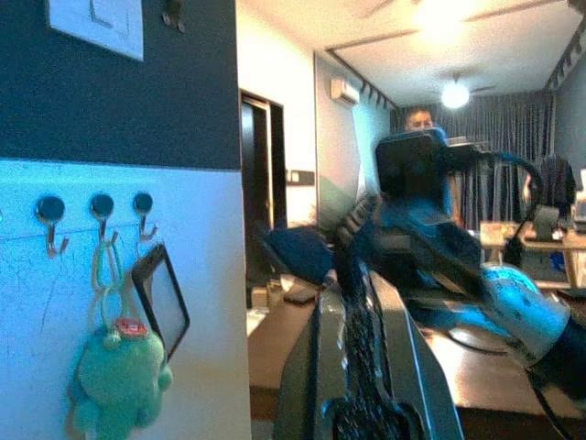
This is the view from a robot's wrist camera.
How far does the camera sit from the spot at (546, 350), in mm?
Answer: roughly 279 millimetres
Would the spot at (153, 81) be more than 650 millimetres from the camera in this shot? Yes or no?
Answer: no
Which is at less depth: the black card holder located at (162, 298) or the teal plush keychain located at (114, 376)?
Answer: the teal plush keychain
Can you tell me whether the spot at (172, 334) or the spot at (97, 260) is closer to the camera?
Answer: the spot at (97, 260)
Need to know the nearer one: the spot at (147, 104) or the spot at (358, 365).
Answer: the spot at (358, 365)
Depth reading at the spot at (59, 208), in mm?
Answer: roughly 274 millimetres
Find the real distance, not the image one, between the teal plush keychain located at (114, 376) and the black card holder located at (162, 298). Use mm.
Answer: roughly 86 millimetres
